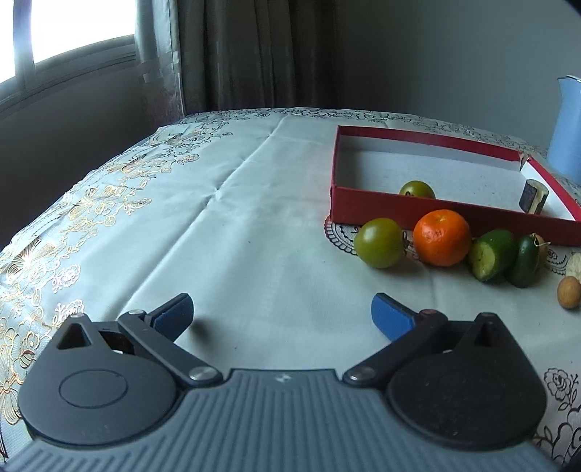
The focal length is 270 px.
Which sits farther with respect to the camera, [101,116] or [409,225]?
[101,116]

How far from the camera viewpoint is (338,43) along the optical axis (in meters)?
1.060

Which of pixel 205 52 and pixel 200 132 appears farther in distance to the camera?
pixel 205 52

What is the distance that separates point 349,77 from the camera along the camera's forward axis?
1136 mm

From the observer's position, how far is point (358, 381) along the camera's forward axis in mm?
58

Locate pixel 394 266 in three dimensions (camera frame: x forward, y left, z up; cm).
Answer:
(18.2, -7.9, -2.5)

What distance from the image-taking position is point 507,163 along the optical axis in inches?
11.88

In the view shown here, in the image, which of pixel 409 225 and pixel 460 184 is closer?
pixel 409 225

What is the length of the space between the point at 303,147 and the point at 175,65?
0.500 m

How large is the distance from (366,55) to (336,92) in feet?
0.843

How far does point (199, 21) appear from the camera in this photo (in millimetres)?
552

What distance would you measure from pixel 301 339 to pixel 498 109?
1.218m

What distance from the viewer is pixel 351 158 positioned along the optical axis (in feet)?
1.081

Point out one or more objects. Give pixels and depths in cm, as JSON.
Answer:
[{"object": "red box", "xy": [461, 220], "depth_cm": 16.2}]

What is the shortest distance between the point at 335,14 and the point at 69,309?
1.430 metres

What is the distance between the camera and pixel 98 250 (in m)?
0.210

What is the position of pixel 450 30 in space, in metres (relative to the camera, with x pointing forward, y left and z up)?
(0.718, -0.688, 0.827)

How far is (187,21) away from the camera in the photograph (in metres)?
0.526
